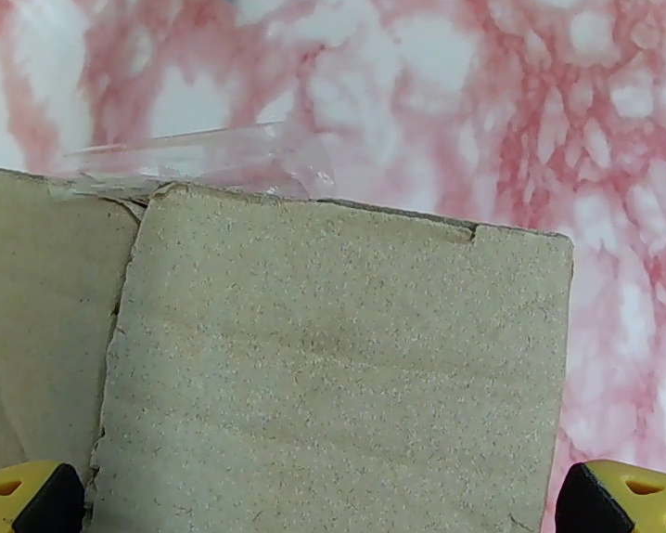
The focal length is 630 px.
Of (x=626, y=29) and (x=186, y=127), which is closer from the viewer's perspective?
(x=626, y=29)

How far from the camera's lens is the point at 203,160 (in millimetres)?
304

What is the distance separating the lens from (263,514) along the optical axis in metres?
0.084

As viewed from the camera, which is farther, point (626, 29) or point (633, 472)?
point (626, 29)

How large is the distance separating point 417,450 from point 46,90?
354 millimetres

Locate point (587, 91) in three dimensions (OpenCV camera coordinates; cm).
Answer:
(11.8, -7.7, 26.2)

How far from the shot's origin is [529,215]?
0.838 feet

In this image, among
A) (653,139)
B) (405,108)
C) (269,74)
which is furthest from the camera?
(269,74)

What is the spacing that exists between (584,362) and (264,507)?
7.31 inches

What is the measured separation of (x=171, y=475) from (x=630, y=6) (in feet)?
0.968

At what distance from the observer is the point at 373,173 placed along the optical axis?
27.9 centimetres

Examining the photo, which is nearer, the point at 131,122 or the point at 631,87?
the point at 631,87

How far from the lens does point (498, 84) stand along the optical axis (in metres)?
0.275

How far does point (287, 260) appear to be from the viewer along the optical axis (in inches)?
3.72

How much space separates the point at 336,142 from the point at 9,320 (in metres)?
0.205

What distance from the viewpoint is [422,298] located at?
0.090 m

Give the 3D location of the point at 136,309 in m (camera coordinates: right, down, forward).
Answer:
(-0.031, 0.007, 0.096)

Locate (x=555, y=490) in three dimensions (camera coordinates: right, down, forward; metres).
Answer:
(0.087, 0.090, 0.223)

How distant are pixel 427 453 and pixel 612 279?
187 millimetres

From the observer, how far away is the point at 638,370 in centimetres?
22.7

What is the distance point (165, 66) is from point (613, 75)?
0.237m

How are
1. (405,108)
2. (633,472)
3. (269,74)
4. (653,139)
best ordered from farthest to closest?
1. (269,74)
2. (405,108)
3. (653,139)
4. (633,472)

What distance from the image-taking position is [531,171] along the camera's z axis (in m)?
0.260
